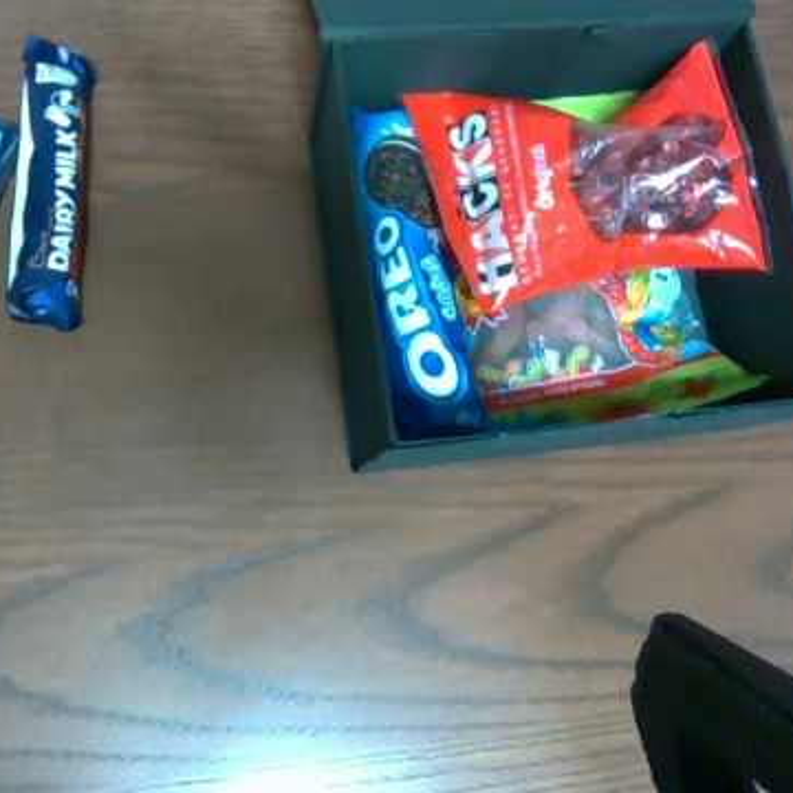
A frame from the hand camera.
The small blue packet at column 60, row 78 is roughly 3 cm across.
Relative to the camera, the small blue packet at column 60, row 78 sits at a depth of 35 cm.
